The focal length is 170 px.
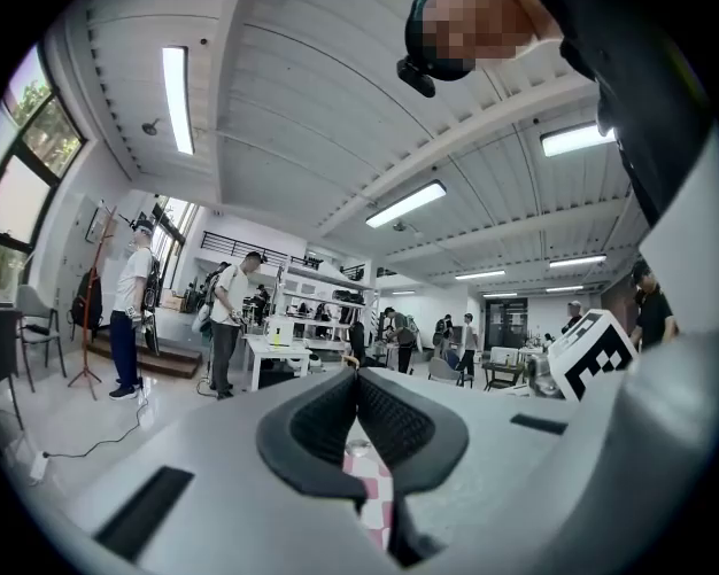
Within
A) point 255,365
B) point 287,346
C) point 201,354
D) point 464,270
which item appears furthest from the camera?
point 464,270

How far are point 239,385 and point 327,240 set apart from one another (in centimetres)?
317.6

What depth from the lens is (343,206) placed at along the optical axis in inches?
105.47

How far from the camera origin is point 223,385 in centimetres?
156.2

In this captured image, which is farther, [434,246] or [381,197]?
[434,246]

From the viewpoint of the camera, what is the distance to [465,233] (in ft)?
9.575

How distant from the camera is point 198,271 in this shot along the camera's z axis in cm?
599.1

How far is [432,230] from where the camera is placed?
9.956 ft

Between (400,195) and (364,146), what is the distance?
0.916 m

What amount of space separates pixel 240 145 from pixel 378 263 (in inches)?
145.49

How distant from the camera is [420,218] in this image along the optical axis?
273.7 cm

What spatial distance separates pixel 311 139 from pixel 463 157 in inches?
64.74

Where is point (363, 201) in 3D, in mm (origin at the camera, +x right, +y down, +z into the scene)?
(59, -1211, 2278)

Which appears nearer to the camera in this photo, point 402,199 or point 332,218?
point 402,199

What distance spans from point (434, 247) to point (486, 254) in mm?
1310

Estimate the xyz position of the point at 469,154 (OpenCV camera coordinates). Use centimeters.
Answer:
(116.8, -141.0, 138.6)

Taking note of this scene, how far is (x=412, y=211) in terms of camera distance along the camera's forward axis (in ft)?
8.497

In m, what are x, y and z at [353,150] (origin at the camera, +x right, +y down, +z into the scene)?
(-0.065, -1.512, 1.618)

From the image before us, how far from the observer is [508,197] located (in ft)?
5.905

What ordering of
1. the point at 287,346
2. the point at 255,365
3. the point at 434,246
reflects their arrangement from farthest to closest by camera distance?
1. the point at 434,246
2. the point at 287,346
3. the point at 255,365

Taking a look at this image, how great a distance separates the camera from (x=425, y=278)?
5.040 metres

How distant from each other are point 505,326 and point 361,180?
6576mm
